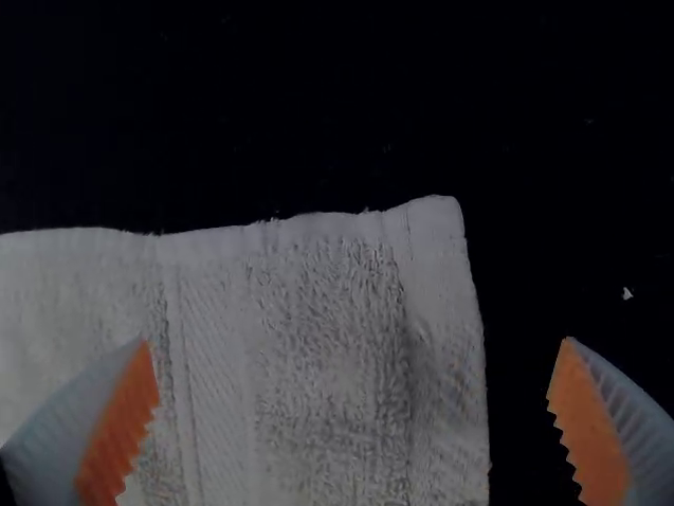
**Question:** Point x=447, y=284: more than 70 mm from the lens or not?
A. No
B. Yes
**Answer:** B.

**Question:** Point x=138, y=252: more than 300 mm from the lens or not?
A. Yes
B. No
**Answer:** B.

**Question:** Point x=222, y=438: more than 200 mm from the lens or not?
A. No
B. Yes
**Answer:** A.

